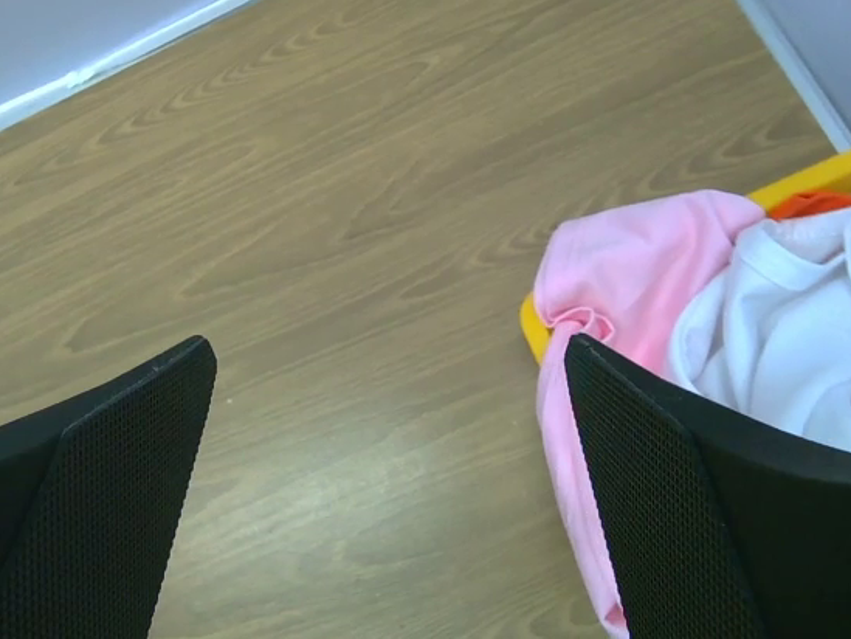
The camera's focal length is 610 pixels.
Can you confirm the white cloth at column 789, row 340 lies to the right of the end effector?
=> Yes
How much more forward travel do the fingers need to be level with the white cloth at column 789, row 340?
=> 59 mm
